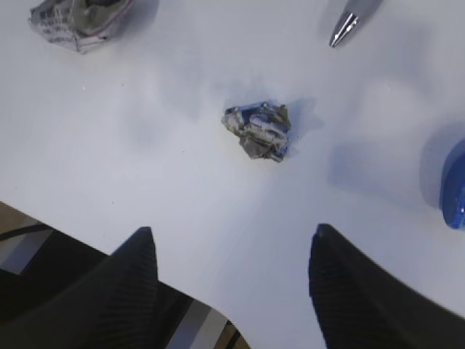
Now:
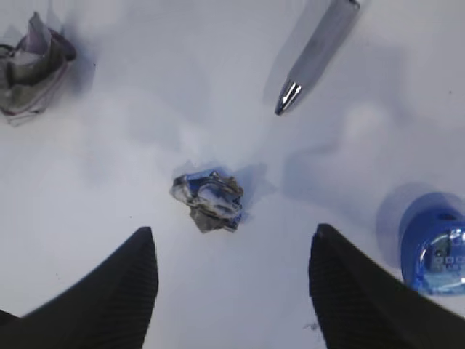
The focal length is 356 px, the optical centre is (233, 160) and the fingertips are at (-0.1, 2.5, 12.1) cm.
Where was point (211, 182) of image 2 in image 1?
[261, 113]
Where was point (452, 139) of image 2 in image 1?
out of view
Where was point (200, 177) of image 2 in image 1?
[251, 107]
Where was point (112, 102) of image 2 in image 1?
[173, 34]
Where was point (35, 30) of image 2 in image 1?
out of view
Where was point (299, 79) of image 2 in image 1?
[357, 10]
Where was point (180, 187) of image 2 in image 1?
[233, 114]
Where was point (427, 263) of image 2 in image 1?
out of view
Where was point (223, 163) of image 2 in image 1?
[273, 96]
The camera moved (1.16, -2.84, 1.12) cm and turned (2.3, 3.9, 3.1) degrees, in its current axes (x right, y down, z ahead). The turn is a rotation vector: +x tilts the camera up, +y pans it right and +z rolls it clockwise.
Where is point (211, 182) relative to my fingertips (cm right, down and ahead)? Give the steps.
Match in image 1: (261, 113)
Lens distortion: small
Without the rotation = (261, 113) rotated by (-2.3, -3.9, -3.1) degrees = (234, 127)
Shift in y = 127 - 182 = -55 px
Pixels from centre = 127 - 160 = -33 px
Depth = (focal length * move down - pixels from centre * move ahead) / shift = (356 * (-2.84) - (-33) * 1.12) / (-55) = (-1011.04 - (-36.96)) / (-55) = -974.08 / (-55) = 17.7 cm
Right of the camera = (x - centre x) * depth / focal length = (211 - 233) * 17.7 / 356 = -1.1 cm
Down from the camera = (y - centre y) * depth / focal length = (182 - 160) * 17.7 / 356 = 1.1 cm
Offset = (right, down, depth) - fingertips = (-1.1, 1.1, 17.7) - (-0.1, 2.5, 12.1) = (-1.0, -1.4, 5.6) cm
Would the fingertips close on that exact spot? no
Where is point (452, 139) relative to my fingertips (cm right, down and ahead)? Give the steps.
Match in image 1: out of view, so can't triangulate
Depth: about 16.7 cm
Right of the camera = (x - centre x) * depth / focal length = (452 - 233) * 16.7 / 356 = 10.3 cm
Down from the camera = (y - centre y) * depth / focal length = (139 - 160) * 16.7 / 356 = -1.0 cm
Offset = (right, down, depth) - fingertips = (10.3, -1.0, 16.7) - (-0.1, 2.5, 12.1) = (10.4, -3.5, 4.6) cm
Would the fingertips close on that exact spot? no
